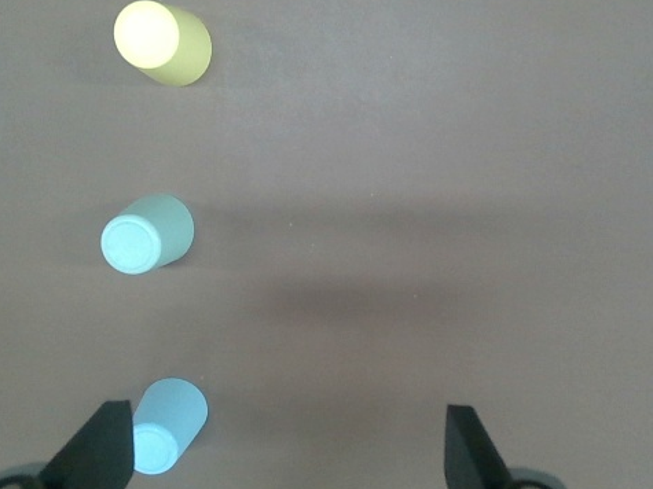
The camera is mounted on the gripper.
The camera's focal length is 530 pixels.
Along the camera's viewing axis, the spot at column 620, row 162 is 21 in out.
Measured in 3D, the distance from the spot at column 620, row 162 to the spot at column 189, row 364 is 20 in.
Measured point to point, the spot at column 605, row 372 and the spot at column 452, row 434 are 21 in apart.
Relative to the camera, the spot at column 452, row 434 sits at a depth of 6 in.
